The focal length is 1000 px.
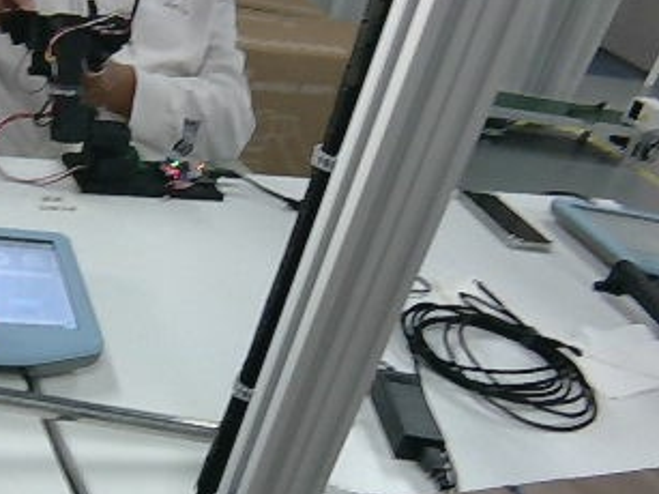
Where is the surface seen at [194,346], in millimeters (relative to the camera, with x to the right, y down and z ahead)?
(-132, 98, 963)

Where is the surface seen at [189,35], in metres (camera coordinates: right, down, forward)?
(-0.219, -0.331, 1.565)

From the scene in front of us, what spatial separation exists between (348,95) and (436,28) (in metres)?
0.061

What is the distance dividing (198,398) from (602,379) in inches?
20.96

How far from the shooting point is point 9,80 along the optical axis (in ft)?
4.378

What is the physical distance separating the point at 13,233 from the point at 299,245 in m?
0.505

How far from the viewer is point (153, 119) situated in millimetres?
1447

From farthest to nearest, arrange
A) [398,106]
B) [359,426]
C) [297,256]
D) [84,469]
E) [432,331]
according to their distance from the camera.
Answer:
[432,331] → [359,426] → [84,469] → [297,256] → [398,106]

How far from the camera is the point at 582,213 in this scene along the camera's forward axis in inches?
63.71

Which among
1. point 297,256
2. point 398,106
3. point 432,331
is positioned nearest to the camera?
point 398,106

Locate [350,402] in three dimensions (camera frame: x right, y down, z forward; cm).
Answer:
(1.3, 9.5, 60.5)

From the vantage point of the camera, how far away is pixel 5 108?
1.346m

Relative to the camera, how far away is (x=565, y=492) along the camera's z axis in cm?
82.6

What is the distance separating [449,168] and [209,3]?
3.815 ft

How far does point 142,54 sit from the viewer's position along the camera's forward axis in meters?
1.508

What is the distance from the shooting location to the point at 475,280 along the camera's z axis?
1326mm

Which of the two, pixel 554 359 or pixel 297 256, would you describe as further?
pixel 554 359

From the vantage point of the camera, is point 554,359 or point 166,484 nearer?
point 166,484

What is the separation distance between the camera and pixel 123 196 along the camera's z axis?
47.24 inches

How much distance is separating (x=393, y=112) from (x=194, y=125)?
3.392ft

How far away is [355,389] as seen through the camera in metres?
0.600

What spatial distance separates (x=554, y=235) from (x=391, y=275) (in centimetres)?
105.5
